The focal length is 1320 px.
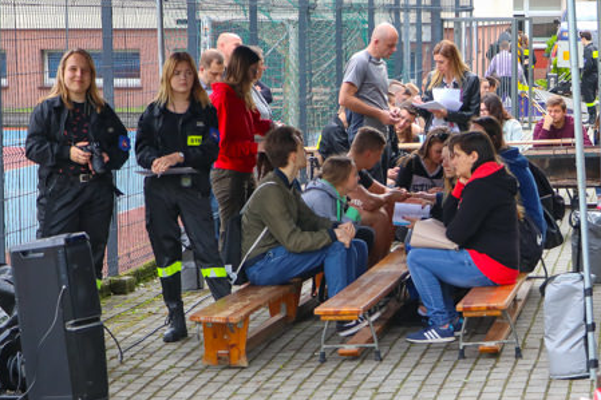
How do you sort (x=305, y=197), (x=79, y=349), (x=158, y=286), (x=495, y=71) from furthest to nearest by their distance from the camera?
(x=495, y=71), (x=158, y=286), (x=305, y=197), (x=79, y=349)

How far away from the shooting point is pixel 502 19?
21.4m

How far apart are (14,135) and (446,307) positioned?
3147 millimetres

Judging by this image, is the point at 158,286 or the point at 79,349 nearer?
the point at 79,349

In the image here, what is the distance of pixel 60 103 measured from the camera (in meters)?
8.32

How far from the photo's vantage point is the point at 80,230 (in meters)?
8.53

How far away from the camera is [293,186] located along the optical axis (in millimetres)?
8597

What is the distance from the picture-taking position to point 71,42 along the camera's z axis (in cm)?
1007

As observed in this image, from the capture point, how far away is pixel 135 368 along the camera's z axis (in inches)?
320

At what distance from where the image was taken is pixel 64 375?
7.15 meters

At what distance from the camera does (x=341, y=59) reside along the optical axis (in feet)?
54.3

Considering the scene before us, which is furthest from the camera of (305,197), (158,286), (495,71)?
(495,71)

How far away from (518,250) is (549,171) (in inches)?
191

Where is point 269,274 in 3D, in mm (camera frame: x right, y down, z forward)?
(-199, 483, 8547)

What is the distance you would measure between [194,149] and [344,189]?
1100mm

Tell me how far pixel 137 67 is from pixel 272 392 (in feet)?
14.3

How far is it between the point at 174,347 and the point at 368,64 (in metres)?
3.91

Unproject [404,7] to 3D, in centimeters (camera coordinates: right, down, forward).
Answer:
(150, -276, 1883)

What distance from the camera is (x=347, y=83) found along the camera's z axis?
456 inches

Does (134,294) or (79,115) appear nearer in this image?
(79,115)

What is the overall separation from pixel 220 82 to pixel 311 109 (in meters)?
6.14

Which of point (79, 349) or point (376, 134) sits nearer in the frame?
point (79, 349)

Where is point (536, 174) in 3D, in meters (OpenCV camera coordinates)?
(1.78, -0.19, 9.93)
